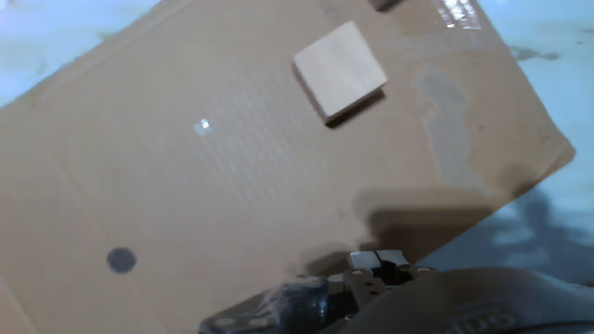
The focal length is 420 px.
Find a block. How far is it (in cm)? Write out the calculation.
Position in the image: (339, 70)
Edge pixels: (318, 40), (359, 103)
Size in pixels = √((359 - 318)² + (103 - 40)²) = 75 px
Physical size ≈ 5.2 cm
Distance from the camera = focal length × physical size / size in pixels = 420 × 5.2 / 75 = 29.1 cm
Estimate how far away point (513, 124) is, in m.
0.339
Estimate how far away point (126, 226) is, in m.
0.339
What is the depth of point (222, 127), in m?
0.340
